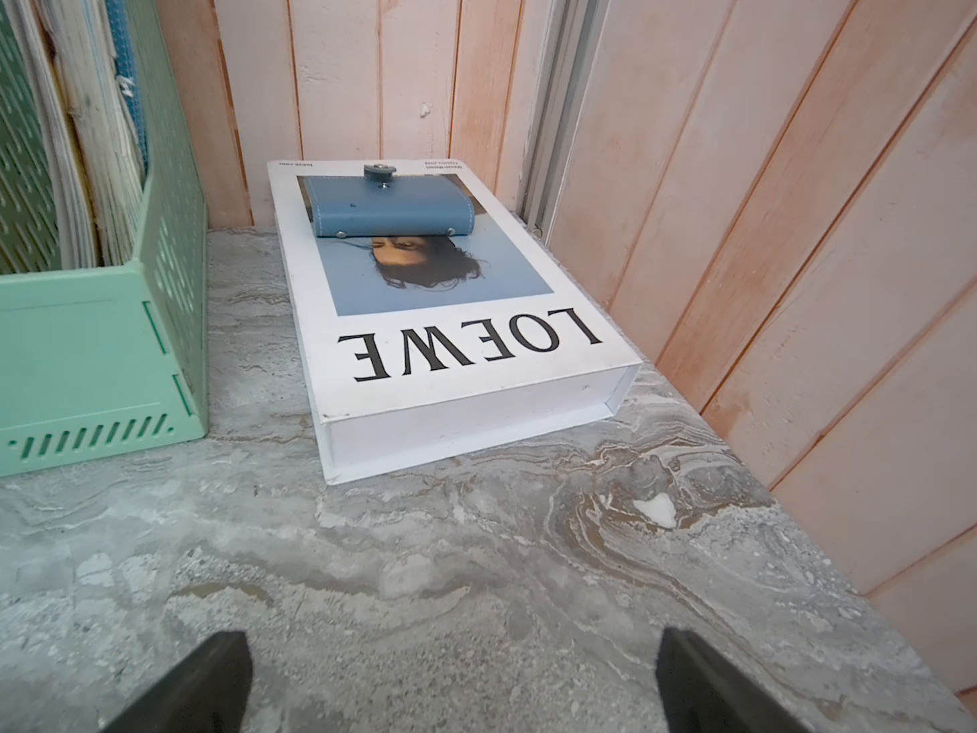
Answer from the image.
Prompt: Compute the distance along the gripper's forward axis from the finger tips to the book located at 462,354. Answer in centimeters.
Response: Estimated 15.7 centimeters.

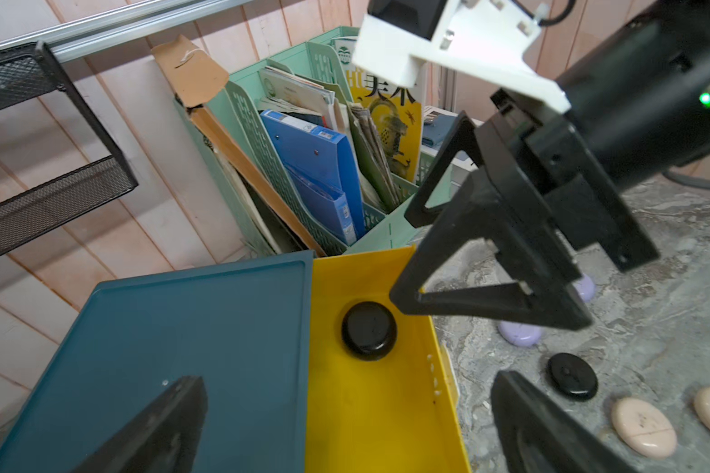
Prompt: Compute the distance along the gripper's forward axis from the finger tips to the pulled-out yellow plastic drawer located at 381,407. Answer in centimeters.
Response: Estimated 8.0 centimeters.

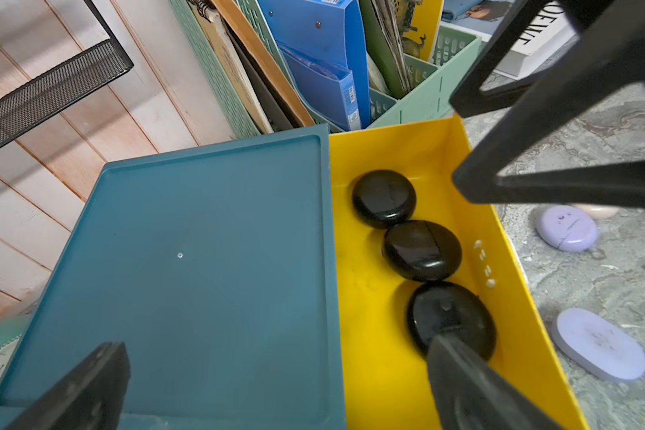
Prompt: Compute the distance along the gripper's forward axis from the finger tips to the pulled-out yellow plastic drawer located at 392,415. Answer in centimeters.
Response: Estimated 3.9 centimeters.

